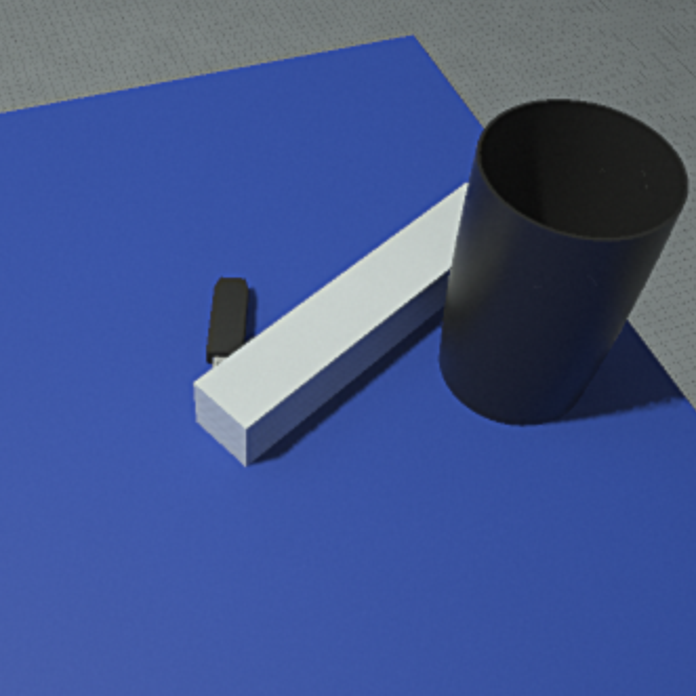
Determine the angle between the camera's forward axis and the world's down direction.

39°

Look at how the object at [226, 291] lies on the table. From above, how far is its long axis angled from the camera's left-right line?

90°

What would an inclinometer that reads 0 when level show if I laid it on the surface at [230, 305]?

0°

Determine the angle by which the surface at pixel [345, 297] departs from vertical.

90°

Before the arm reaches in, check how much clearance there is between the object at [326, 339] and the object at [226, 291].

0.2 inches

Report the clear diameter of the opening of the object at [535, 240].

2.5 inches

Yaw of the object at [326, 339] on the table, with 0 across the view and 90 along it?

47°

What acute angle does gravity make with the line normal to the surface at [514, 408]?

85°

